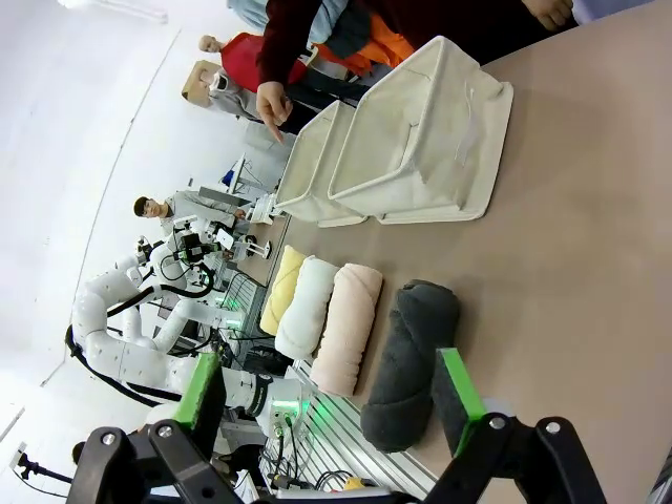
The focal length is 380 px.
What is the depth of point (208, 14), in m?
4.100
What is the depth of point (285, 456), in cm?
104.0
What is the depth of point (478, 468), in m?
0.078
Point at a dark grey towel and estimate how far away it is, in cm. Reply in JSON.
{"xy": [425, 314], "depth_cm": 41.8}
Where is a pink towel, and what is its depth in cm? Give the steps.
Position in the image: (358, 284)
Endpoints: (330, 393), (362, 266)
Span in pixels = sqrt((362 - 330)^2 + (393 - 266)^2) = 131 px
Physical span: about 21.2 cm
Distance from the camera = focal length * physical span / span in pixels = 380 * 21.2 / 131 = 61.5 cm
